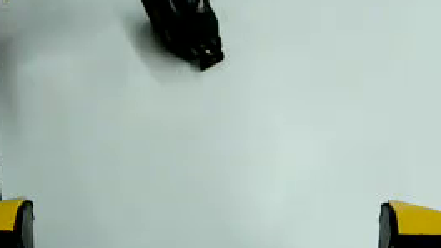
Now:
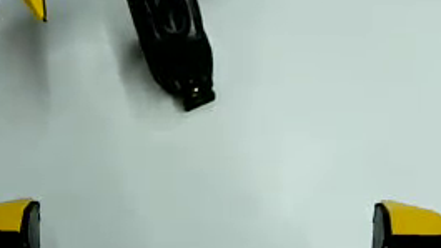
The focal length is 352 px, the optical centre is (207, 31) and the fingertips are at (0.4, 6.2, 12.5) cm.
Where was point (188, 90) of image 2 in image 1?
[202, 53]
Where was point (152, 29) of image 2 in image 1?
[169, 4]
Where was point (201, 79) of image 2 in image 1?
[211, 43]
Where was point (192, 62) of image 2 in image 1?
[202, 31]
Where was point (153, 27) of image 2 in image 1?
[170, 2]
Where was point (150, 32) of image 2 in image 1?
[167, 7]
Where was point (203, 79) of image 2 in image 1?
[213, 42]
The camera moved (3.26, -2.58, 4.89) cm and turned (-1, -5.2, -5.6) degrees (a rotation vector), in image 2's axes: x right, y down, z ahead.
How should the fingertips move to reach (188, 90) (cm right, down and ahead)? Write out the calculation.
Same point in image 1: (202, 53)
Lens distortion: small
Without the rotation = (202, 53) rotated by (1, 5.2, 5.6) degrees = (232, 48)
Shift in x = 232 - 188 = 44 px
Pixels from centre = 232 - 207 = 25 px
Depth = (focal length * move right - pixels from centre * move ahead) / shift = (352 * 3.26 - 25 * 4.89) / 44 = (1147.52 - 122.25) / 44 = 1025.27 / 44 = 23.3 cm
Right of the camera = (x - centre x) * depth / focal length = (188 - 207) * 23.3 / 352 = -1.3 cm
Down from the camera = (y - centre y) * depth / focal length = (90 - 31) * 23.3 / 352 = 3.9 cm
Offset = (right, down, depth) - fingertips = (-1.3, 3.9, 23.3) - (0.4, 6.2, 12.5) = (-1.7, -2.3, 10.8) cm
If I closed now, would that point be between the fingertips? no
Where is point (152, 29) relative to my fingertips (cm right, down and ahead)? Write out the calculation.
Same point in image 1: (169, 4)
Lens distortion: small
Without the rotation = (169, 4) rotated by (1, 5.2, 5.6) degrees = (204, -4)
Shift in x = 204 - 152 = 52 px
Pixels from centre = 204 - 207 = -3 px
Depth = (focal length * move right - pixels from centre * move ahead) / shift = (352 * 3.26 - (-3) * 4.89) / 52 = (1147.52 - (-14.67)) / 52 = 1162.19 / 52 = 22.3 cm
Right of the camera = (x - centre x) * depth / focal length = (152 - 207) * 22.3 / 352 = -3.5 cm
Down from the camera = (y - centre y) * depth / focal length = (29 - 31) * 22.3 / 352 = -0.1 cm
Offset = (right, down, depth) - fingertips = (-3.5, -0.1, 22.3) - (0.4, 6.2, 12.5) = (-3.9, -6.3, 9.8) cm
If I closed now, would that point be between the fingertips? no
